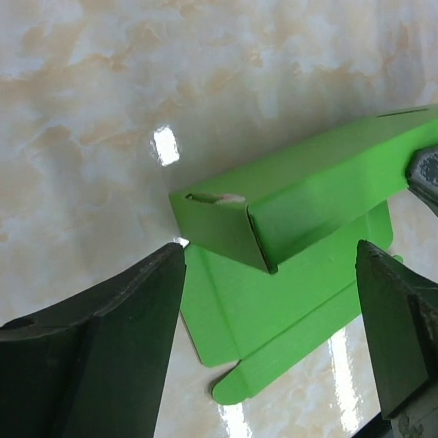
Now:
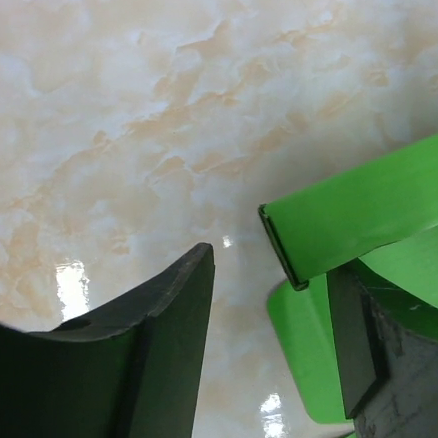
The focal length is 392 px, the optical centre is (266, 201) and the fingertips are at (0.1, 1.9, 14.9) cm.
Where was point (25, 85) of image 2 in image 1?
out of view
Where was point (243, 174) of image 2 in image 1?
[136, 147]
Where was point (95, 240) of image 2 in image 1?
out of view
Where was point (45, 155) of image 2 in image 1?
out of view
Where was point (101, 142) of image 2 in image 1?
out of view
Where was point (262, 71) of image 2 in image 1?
[151, 37]
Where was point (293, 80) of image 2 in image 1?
[182, 51]
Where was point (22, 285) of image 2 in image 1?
out of view
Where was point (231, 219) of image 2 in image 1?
[126, 193]
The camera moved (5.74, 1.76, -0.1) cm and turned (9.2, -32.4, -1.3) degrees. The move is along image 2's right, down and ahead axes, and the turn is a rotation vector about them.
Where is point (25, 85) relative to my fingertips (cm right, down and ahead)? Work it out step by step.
Same point in image 1: out of view, so can't triangulate
Estimated depth ≈ 18.3 cm
Right of the camera ≈ -11.4 cm
Down from the camera ≈ -5.5 cm
Offset = (right, down, depth) - fingertips = (-11.4, -5.5, 18.3) - (0.1, 1.9, 14.9) = (-11.5, -7.4, 3.4) cm
Would the fingertips close on that exact spot? no
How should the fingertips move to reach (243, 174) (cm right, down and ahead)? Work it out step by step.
Same point in image 1: (136, 147)
Lens distortion: small
Without the rotation = (136, 147) rotated by (-9.2, 32.4, 1.3) degrees = (365, 212)
Shift in x = 365 - 243 = 122 px
Pixels from centre = 365 - 266 = 99 px
Depth = (focal length · move right - pixels from centre · move ahead) / shift = (392 · 5.74 - 99 · (-0.1)) / 122 = (2250.08 - (-9.9)) / 122 = 2259.98 / 122 = 18.5 cm
Right of the camera = (x - centre x) · depth / focal length = (243 - 266) · 18.5 / 392 = -1.1 cm
Down from the camera = (y - centre y) · depth / focal length = (174 - 201) · 18.5 / 392 = -1.3 cm
Offset = (right, down, depth) - fingertips = (-1.1, -1.3, 18.5) - (0.1, 1.9, 14.9) = (-1.2, -3.2, 3.6) cm
Would the fingertips close on that exact spot? no
